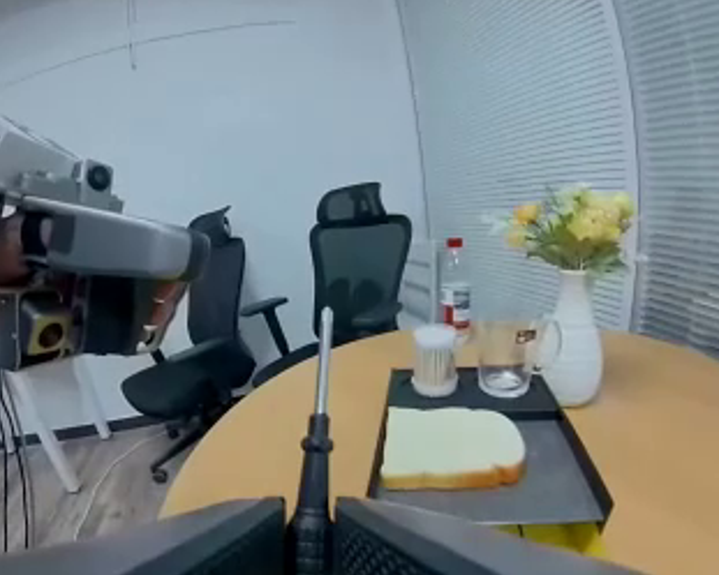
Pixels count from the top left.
Which of these two is further from the camera: the point at (91, 109), the point at (52, 453)?
Answer: The point at (91, 109)
The point at (477, 188) and the point at (512, 453): which is further from the camera?
Answer: The point at (477, 188)
Tell me which of the point at (158, 28) and the point at (458, 252) is more distant from the lens.
Answer: The point at (158, 28)
please estimate depth for the point at (151, 359)
Answer: 5.7 ft
